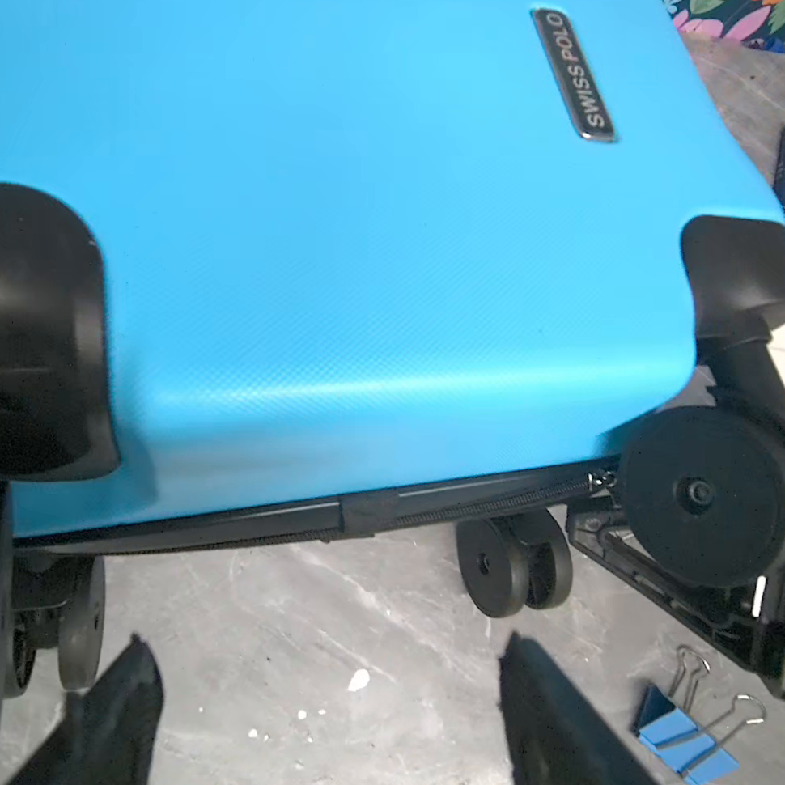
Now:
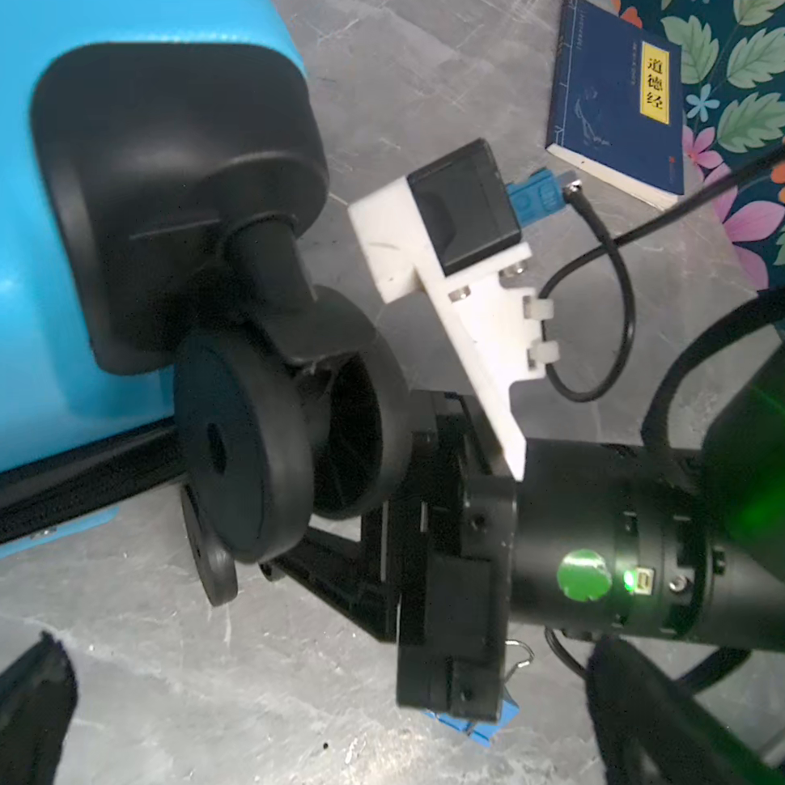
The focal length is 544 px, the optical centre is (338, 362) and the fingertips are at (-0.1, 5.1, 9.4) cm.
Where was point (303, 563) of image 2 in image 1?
[665, 591]
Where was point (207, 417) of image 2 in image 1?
[687, 472]
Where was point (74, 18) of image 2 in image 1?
[686, 192]
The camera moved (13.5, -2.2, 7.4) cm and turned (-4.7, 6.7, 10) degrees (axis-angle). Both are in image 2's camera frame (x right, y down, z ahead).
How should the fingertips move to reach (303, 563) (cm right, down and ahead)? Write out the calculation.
Match in image 1: (665, 591)
Lens distortion: small
Corrected for the turn = (665, 591) rotated by (4.7, -6.7, -10) degrees = (604, 479)
Parallax in x = 604 − 303 = 301 px
Pixels from centre = 604 − 338 = 266 px
Depth = (focal length × move right − pixels from centre × move ahead) ÷ parallax = (544 × 13.5 − 266 × 7.4) ÷ 301 = (7344 − 1968.4) ÷ 301 = 5375.6 ÷ 301 = 17.9 cm
Right of the camera ≈ -1.1 cm
Down from the camera ≈ 6.2 cm
Offset = (right, down, depth) − fingertips = (-1.1, 6.2, 17.9) − (-0.1, 5.1, 9.4) = (-1.0, 1.1, 8.5) cm
Between the fingers? no
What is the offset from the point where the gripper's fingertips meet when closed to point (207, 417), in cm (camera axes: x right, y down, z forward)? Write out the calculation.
Match in image 1: (687, 472)
Lens distortion: small
Corrected for the turn = (687, 472) rotated by (4.7, -6.7, -10) degrees = (610, 369)
Parallax in x = 610 − 207 = 403 px
Pixels from centre = 610 − 338 = 272 px
Depth = (focal length × move right − pixels from centre × move ahead) ÷ parallax = (544 × 13.5 − 272 × 7.4) ÷ 403 = (7344 − 2012.8) ÷ 403 = 5331.2 ÷ 403 = 13.2 cm
Right of the camera = (x − centre x) × depth ÷ focal length = (207 − 338) × 13.2 ÷ 544 = -3.2 cm
Down from the camera = (y − centre y) × depth ÷ focal length = (417 − 362) × 13.2 ÷ 544 = 1.3 cm
Offset = (right, down, depth) − fingertips = (-3.2, 1.3, 13.2) − (-0.1, 5.1, 9.4) = (-3.1, -3.8, 3.8) cm
Between the fingers? no
